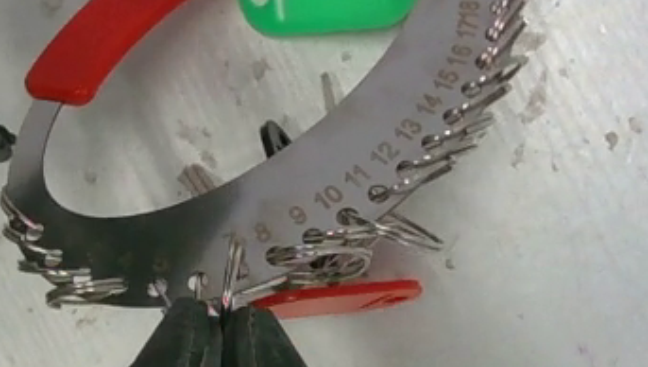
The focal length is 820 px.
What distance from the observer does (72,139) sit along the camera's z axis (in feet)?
0.751

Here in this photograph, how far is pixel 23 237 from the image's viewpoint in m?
0.167

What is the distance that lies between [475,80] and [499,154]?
0.148 feet

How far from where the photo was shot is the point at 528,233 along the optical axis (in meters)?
0.215

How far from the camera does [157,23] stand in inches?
8.00

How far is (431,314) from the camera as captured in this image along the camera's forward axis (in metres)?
0.219

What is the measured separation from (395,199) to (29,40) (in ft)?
0.413

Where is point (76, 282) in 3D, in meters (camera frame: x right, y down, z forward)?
(-0.052, 0.021, 0.166)

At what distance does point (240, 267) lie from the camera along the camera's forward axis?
0.530ft

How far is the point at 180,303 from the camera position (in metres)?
0.138

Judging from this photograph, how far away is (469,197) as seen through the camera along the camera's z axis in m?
0.217

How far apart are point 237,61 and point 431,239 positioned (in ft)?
0.230

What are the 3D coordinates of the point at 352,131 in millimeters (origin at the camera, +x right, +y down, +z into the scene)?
(5, -10, 164)

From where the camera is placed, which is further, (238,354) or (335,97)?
(335,97)

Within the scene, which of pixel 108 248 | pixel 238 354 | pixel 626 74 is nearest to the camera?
pixel 238 354

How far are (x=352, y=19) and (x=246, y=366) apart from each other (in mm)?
122

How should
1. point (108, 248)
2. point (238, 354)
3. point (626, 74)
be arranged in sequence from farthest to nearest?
point (626, 74)
point (108, 248)
point (238, 354)

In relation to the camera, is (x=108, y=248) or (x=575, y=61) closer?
(x=108, y=248)

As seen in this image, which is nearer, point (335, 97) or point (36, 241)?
point (36, 241)

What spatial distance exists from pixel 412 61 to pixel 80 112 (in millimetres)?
105

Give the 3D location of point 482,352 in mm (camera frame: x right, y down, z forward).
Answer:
(41, 44, 218)

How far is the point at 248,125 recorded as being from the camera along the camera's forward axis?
22.3 cm

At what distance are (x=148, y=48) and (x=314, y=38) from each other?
46 mm
